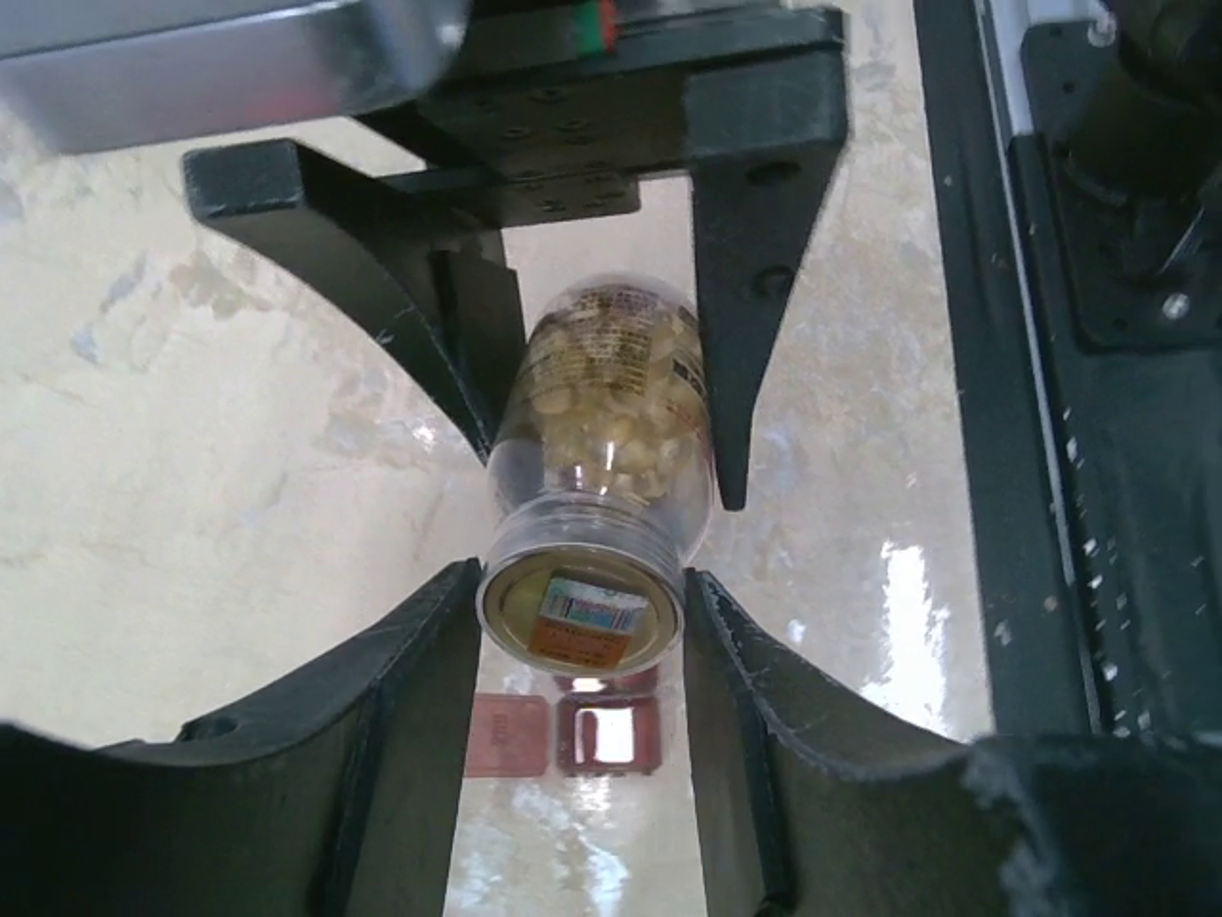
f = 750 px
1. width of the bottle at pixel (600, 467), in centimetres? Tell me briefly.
The real-world width of the bottle at pixel (600, 467) is close to 4.9 centimetres.
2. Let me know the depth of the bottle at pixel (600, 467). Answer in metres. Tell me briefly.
Along the camera's viewing axis, the bottle at pixel (600, 467) is 0.146 metres out.
